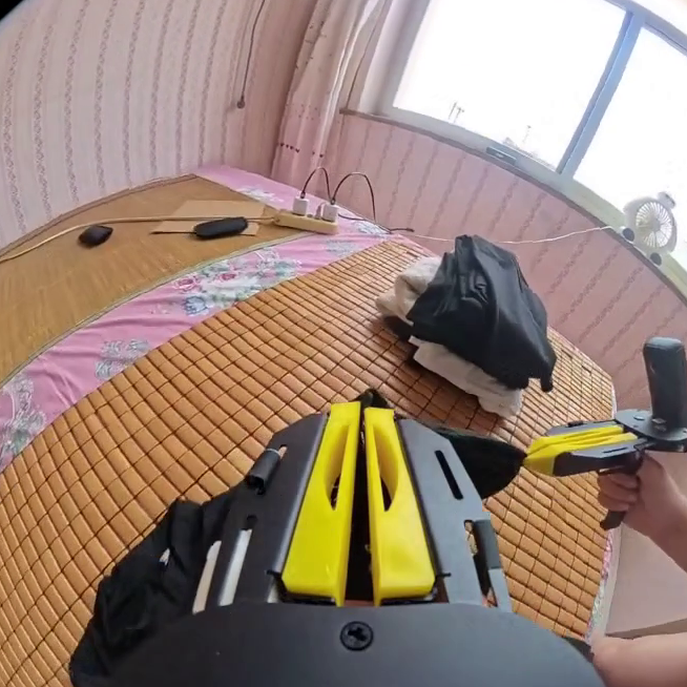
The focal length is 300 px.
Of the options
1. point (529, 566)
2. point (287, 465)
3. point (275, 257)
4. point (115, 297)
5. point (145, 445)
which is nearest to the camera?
point (287, 465)

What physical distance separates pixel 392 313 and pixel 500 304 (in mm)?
212

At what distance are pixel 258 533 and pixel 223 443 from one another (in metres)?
0.38

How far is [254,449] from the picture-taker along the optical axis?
1.316ft

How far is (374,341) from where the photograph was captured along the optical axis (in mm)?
560

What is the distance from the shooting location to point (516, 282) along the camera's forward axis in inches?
19.36

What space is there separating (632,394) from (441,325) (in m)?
1.43

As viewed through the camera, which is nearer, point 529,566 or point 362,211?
point 529,566

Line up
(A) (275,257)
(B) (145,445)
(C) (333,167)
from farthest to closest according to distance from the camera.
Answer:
(C) (333,167) > (A) (275,257) > (B) (145,445)

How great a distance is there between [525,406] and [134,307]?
0.84 m

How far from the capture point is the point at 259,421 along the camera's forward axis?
43.1 cm

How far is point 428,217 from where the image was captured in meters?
1.43

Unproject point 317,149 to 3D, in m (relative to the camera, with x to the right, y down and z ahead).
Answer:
(-0.154, -1.074, 1.479)

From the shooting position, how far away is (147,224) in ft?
2.71

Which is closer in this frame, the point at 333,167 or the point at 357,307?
the point at 357,307

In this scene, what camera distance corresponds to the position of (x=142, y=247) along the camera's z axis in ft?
2.39

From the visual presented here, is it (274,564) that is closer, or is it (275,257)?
(274,564)

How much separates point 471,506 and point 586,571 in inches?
20.21

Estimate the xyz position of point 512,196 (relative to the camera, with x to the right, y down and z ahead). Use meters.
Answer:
(0.731, -0.697, 1.142)

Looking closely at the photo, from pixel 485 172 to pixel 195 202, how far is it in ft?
3.97

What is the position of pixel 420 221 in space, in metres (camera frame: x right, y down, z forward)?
(0.385, -0.647, 1.467)

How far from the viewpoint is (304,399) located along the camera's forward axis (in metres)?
0.45

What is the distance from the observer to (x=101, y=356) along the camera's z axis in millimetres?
460
